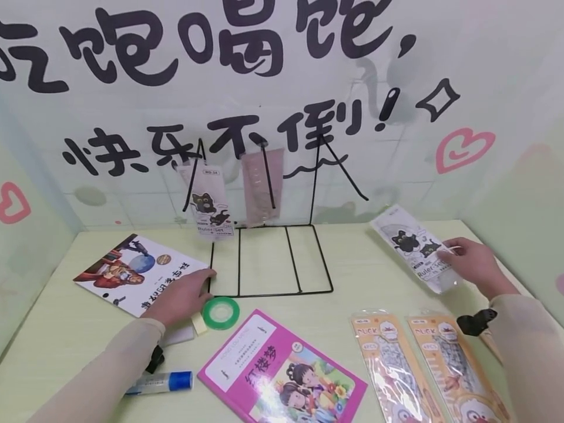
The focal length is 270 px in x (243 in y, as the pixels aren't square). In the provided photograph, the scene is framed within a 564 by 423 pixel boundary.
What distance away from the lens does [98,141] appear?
0.46 m

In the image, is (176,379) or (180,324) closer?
(176,379)

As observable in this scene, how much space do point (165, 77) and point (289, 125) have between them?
0.713ft

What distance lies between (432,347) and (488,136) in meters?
0.45

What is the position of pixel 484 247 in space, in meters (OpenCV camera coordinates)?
(0.333, 0.066, 0.489)

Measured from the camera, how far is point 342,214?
2.292ft

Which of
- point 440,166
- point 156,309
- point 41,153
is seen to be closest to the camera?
point 156,309

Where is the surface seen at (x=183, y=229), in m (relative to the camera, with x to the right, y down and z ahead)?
(-0.251, 0.051, 0.671)

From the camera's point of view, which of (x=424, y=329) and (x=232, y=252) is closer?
(x=424, y=329)

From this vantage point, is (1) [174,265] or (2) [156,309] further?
(1) [174,265]

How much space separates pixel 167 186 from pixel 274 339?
0.39 meters

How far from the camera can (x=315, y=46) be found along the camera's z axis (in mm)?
399

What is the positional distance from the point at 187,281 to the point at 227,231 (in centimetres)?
13.6

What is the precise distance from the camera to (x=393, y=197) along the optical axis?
0.66m

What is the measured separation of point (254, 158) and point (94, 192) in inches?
14.69

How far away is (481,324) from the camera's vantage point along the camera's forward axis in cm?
44.1

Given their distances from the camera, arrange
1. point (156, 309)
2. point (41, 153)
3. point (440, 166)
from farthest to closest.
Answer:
point (440, 166) → point (41, 153) → point (156, 309)

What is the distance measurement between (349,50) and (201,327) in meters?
0.56

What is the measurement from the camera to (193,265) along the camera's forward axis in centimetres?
58.4

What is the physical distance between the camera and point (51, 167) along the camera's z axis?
50.1 centimetres

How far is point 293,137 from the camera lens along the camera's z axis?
1.664ft

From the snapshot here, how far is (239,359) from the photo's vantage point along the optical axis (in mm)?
443

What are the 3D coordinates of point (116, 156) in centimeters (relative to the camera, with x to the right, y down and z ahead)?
(-31.5, -11.6, 49.2)
